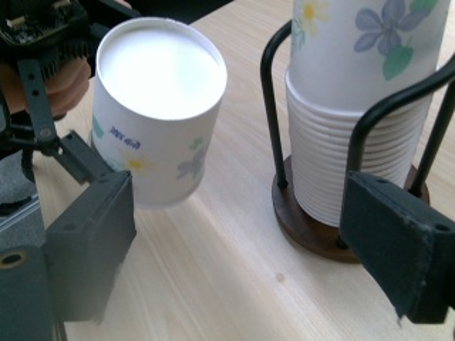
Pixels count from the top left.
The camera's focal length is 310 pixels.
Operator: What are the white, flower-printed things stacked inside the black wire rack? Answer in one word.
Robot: Cups
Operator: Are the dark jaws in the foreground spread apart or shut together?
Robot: They are open, with a wide gap between them.
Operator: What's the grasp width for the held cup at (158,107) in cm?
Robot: 5.2 cm
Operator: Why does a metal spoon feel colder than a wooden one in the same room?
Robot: Metal conducts heat away from your hand faster than wood does.
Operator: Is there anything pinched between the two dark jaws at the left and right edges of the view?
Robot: No, nothing is pinched between those two jaws.
